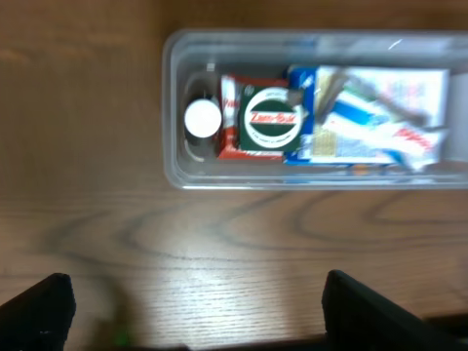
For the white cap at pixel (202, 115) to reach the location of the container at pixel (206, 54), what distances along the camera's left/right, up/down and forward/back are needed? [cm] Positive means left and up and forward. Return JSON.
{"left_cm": -0.5, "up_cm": 6.9, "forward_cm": 4.2}
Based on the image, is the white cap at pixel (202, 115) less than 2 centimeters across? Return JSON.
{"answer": false}
